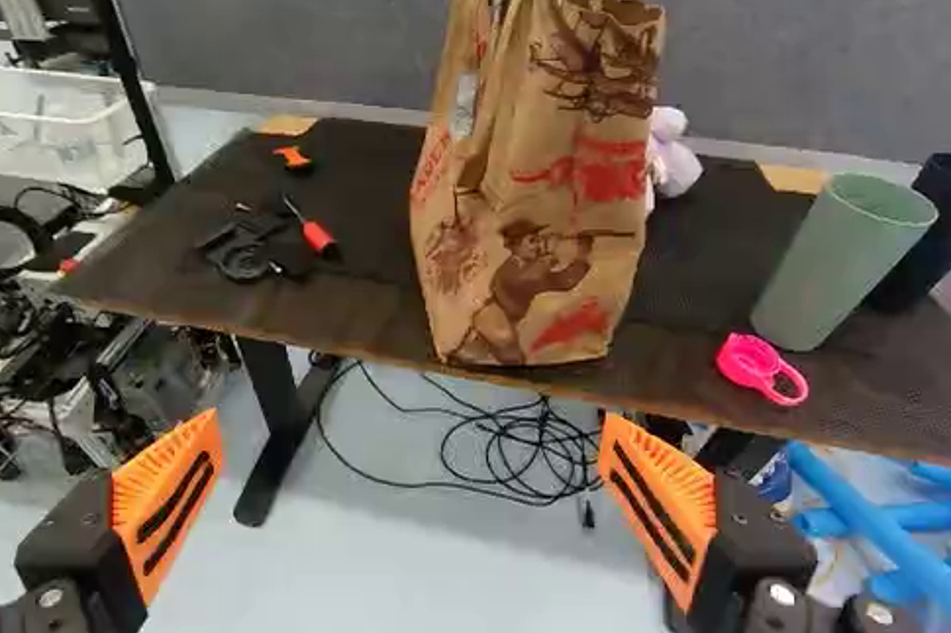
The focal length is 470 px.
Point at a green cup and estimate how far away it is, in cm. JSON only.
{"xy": [844, 259], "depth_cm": 42.2}
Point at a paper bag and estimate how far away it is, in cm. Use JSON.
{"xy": [542, 214], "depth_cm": 35.7}
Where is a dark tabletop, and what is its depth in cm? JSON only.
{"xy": [377, 183], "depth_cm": 76.8}
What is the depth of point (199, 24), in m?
0.995
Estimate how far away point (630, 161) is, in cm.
32.2
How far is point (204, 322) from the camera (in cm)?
53.7
